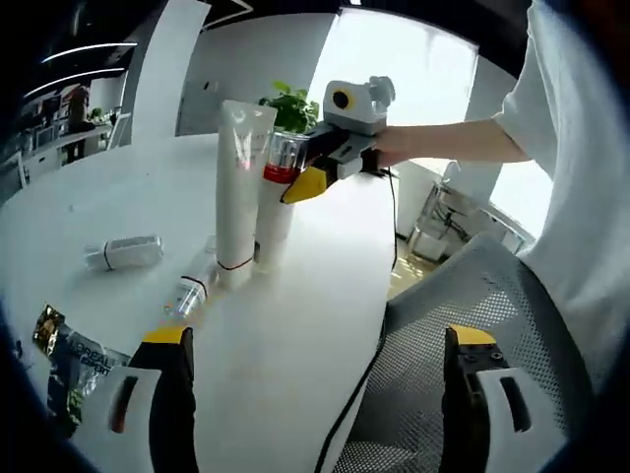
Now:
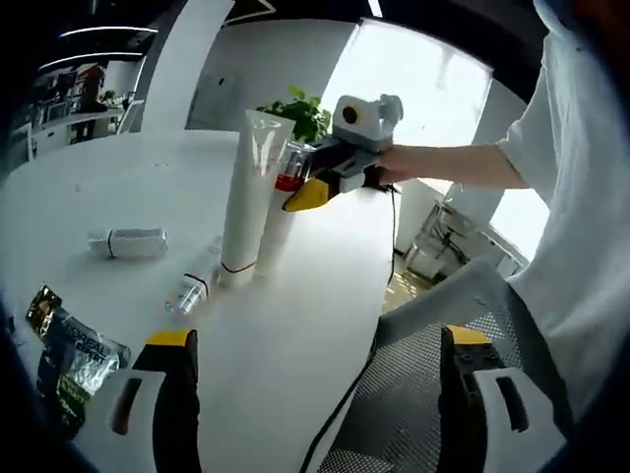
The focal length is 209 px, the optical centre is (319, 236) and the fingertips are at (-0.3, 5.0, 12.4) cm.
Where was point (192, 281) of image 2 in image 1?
[189, 283]
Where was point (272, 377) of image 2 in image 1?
[278, 375]
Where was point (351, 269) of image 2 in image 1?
[354, 256]
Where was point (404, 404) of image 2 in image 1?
[419, 391]
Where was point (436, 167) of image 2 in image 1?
[433, 145]
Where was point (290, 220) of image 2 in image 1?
[289, 212]
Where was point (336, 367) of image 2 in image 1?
[343, 358]
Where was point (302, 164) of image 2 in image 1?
[297, 153]
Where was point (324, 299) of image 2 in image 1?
[328, 289]
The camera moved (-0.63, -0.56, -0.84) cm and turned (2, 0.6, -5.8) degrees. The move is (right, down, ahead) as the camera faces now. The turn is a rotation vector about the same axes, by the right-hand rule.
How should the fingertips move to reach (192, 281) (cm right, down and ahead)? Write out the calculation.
In image 1: (189, 283)
Lens distortion: too large to triangulate
Depth by eye ≈ 17.6 cm
Right of the camera ≈ -12.6 cm
Down from the camera ≈ 4.5 cm
From the fingertips = (right, down, depth) − fingertips = (-12.6, 4.5, 17.6) − (-0.3, 5.0, 12.4) = (-12.3, -0.5, 5.2) cm
Is that point where the fingertips would close? no
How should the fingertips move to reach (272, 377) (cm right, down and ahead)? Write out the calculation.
In image 1: (278, 375)
Lens distortion: large, but it has little effect on this depth
Without the rotation = (278, 375) rotated by (-2, -0.6, 5.8) degrees = (260, 381)
Parallax in x = 260 − 272 = -12 px
Pixels from centre = 260 − 319 = -59 px
Depth = (focal length × move right − pixels from centre × move ahead) ÷ parallax = (209 × (-0.63) − (-59) × (-0.84)) ÷ (-12) = (-131.67 − 49.56) ÷ (-12) = -181.23 ÷ (-12) = 15.1 cm
Right of the camera ≈ -4.2 cm
Down from the camera ≈ 12.5 cm
From the fingertips = (right, down, depth) − fingertips = (-4.2, 12.5, 15.1) − (-0.3, 5.0, 12.4) = (-3.9, 7.5, 2.7) cm
Is that point where the fingertips would close? no
